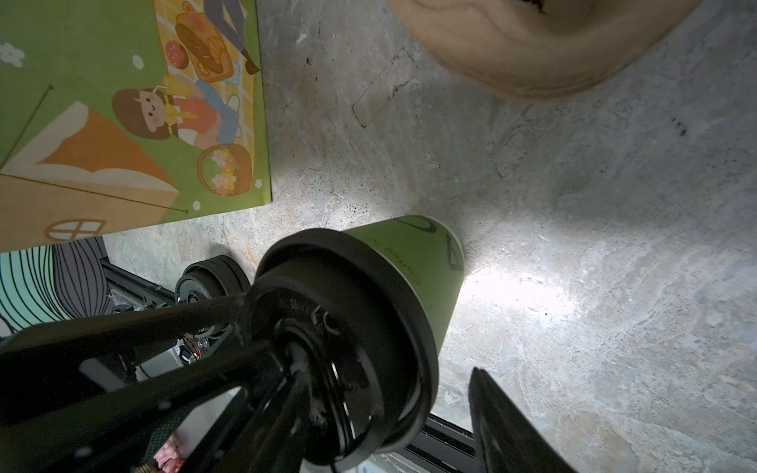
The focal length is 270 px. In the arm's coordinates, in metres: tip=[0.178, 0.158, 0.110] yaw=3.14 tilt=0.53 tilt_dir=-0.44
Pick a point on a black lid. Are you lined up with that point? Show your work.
Black lid: pixel (347, 294)
Going straight down, the gripper lands at: (386, 385)
Gap right in the picture ≈ -0.013 m
Gap up in the picture ≈ 0.031 m
Picture right, in the arm's axes = (cos(yaw), sin(yaw)) = (cos(3.14), sin(3.14)) = (-1.000, 0.002)
Picture up, in the arm's axes = (-sin(yaw), cos(yaw)) = (-0.002, -1.000)
Move = gap right × picture right + gap up × picture up = -0.013 × (-1.000, 0.002) + 0.031 × (-0.002, -1.000) = (0.013, -0.031) m
New position = tip + move = (0.178, 0.158) + (0.013, -0.031) = (0.191, 0.127) m
Length of the move = √(0.013² + (-0.031)²) = 0.034 m
Lined up (within 0.02 m)? 0.034 ≥ 0.02, so no
